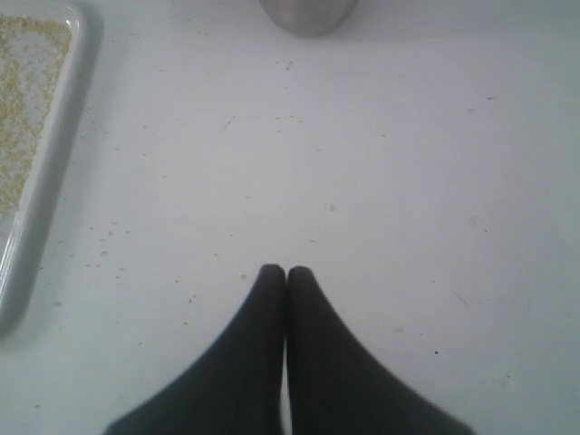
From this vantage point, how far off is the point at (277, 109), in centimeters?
about 31.2 cm
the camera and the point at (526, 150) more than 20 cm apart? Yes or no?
yes
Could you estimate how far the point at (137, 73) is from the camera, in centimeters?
about 33.4 cm
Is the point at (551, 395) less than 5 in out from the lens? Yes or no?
no
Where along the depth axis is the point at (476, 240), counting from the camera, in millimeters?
about 271 mm
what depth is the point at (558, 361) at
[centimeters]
about 24.8 cm
